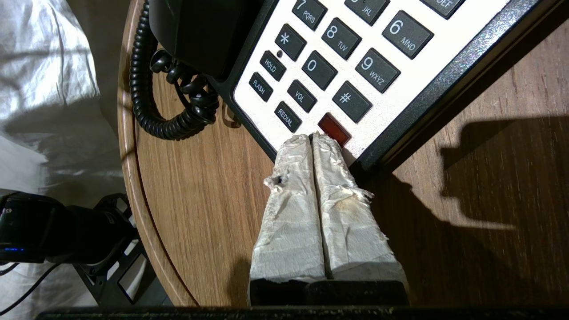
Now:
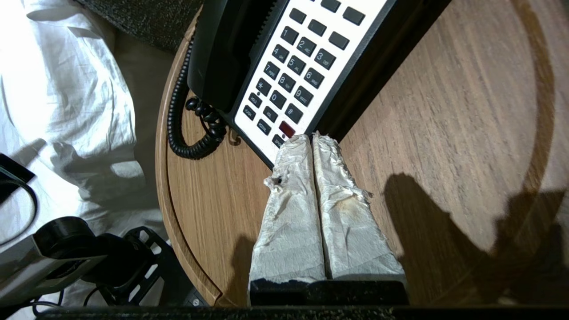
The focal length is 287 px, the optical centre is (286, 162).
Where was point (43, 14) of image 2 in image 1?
out of view
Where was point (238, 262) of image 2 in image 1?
[236, 293]
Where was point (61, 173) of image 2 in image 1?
[2, 134]
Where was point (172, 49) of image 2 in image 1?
out of view
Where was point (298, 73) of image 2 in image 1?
[370, 23]
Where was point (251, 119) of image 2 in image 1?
[264, 99]
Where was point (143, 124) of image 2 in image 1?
[106, 72]
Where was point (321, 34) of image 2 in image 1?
out of view
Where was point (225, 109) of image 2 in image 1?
[218, 75]
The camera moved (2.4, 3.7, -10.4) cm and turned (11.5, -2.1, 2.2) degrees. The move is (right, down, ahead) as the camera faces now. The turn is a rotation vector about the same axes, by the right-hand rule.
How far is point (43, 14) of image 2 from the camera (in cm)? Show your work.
Same point in image 1: out of view, so can't triangulate
Depth by eye ≈ 38.6 cm
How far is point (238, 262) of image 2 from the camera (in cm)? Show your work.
Same point in image 1: (236, 293)
Lens distortion: small
With the camera's turn undone = (236, 293) rotated by (-11.5, 2.1, -2.2) degrees = (248, 372)
Shift in y = 372 − 262 = 110 px
Pixels from centre = 372 − 162 = 210 px
Depth = (focal length × move down − pixels from centre × move ahead) / shift = (287 × 3.7 − 210 × (-10.4)) / 110 = (1061.9 − (-2184)) / 110 = 3245.9 / 110 = 29.5 cm
